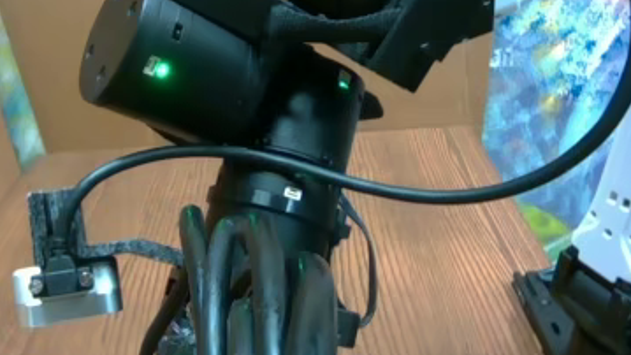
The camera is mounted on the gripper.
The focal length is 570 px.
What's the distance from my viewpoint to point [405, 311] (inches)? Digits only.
26.7
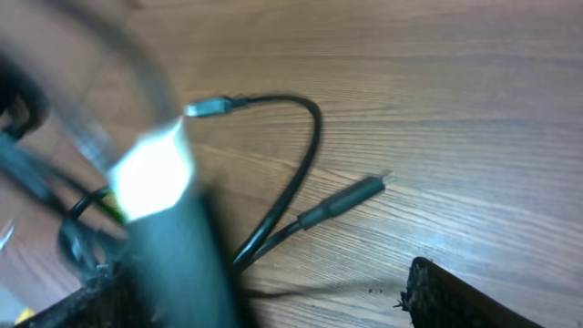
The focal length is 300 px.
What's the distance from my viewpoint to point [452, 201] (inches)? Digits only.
14.9
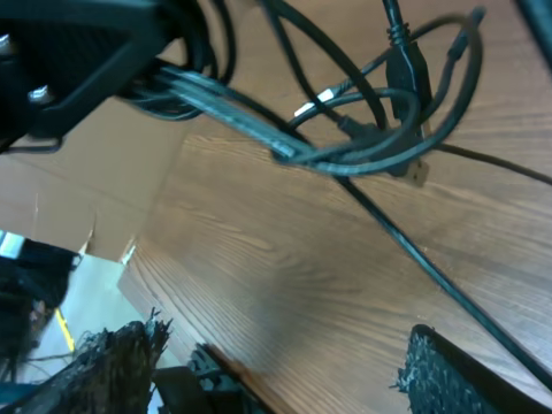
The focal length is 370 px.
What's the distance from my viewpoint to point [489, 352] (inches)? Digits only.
14.6
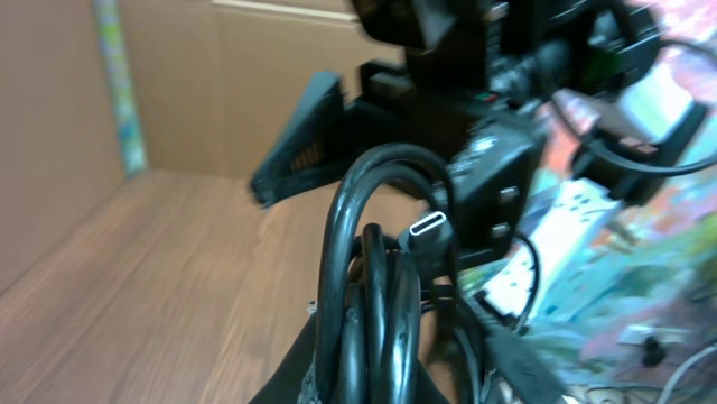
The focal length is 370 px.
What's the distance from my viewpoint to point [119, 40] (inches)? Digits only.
32.2
